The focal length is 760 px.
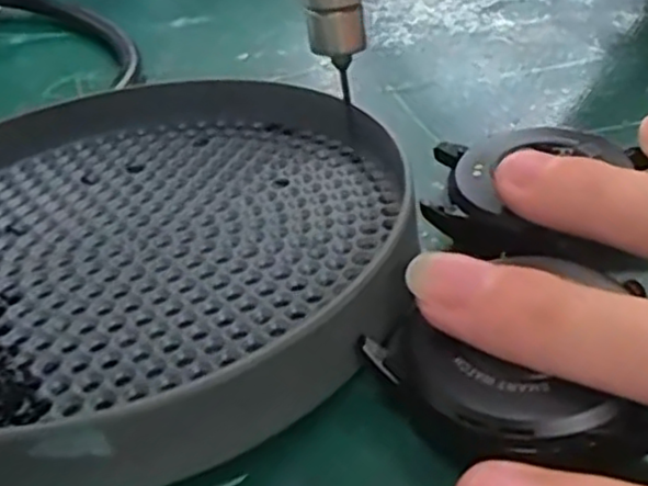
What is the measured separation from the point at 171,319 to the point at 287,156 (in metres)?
0.059

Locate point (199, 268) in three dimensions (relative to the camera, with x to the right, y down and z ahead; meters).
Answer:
(-0.024, 0.005, 0.161)

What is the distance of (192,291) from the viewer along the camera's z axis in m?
0.155

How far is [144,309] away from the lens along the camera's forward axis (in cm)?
15.3

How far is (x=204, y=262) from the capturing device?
0.162m

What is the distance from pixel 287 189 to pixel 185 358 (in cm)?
5.3

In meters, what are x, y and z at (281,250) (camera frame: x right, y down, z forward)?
(-0.008, 0.001, 0.161)

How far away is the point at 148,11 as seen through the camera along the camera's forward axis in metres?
0.320

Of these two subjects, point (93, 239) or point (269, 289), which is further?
point (93, 239)

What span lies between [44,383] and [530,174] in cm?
9.5

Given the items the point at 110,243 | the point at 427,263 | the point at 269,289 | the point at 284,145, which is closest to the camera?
the point at 427,263

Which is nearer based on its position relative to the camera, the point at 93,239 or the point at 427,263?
the point at 427,263

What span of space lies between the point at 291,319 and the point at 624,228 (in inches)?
2.51

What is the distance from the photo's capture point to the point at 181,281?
0.158 meters

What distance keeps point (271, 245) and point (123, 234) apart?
0.033 m

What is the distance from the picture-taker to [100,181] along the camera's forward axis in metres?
0.194

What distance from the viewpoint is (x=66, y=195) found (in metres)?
0.192

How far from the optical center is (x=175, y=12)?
311mm

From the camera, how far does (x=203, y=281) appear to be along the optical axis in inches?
6.19

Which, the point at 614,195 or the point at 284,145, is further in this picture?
the point at 284,145

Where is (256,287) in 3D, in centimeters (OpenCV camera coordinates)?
(-1.2, 0.8, 15.3)

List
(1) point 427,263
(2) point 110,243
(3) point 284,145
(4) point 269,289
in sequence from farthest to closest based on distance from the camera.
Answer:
1. (3) point 284,145
2. (2) point 110,243
3. (4) point 269,289
4. (1) point 427,263

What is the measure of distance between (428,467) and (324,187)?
76 millimetres
